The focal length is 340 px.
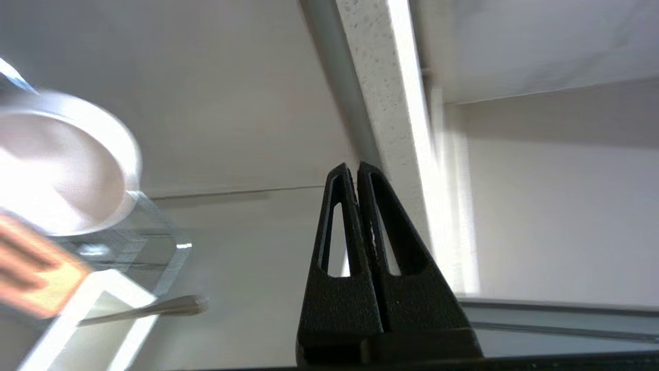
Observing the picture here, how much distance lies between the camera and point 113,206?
0.284 metres

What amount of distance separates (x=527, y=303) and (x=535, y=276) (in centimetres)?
5.7

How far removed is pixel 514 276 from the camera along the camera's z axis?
0.630 meters

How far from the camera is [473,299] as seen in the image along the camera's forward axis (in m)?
0.623

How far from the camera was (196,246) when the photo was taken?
0.431 m

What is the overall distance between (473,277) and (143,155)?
0.613 m

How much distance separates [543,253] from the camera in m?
0.643

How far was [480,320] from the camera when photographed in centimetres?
60.7

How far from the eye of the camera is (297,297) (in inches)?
13.70

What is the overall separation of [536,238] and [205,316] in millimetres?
642

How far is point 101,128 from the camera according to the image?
26.7 centimetres

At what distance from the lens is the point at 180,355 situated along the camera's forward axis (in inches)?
13.03

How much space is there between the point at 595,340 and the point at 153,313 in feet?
2.158

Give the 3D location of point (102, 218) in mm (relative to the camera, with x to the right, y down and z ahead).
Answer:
(-199, 21, 288)

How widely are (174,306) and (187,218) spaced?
142 millimetres

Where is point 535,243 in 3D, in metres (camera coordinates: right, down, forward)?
(0.420, 0.101, 0.663)

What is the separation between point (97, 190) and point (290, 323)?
21.4cm

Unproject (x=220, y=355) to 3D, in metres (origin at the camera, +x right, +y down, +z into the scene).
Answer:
(-0.105, 0.157, 0.321)
